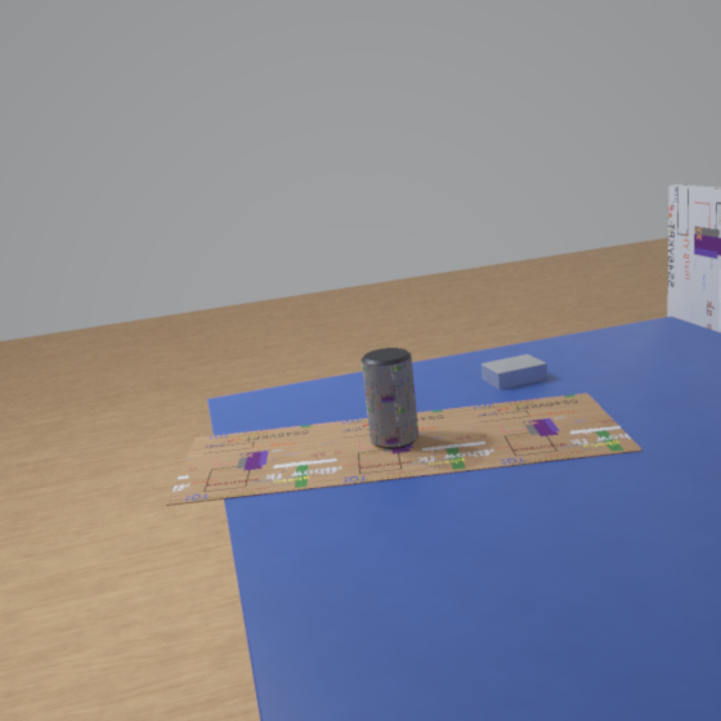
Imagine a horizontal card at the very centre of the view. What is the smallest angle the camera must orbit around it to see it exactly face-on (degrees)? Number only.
73
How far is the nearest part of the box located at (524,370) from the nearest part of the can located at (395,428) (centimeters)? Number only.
19.9
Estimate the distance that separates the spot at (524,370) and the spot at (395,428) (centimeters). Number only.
29.3
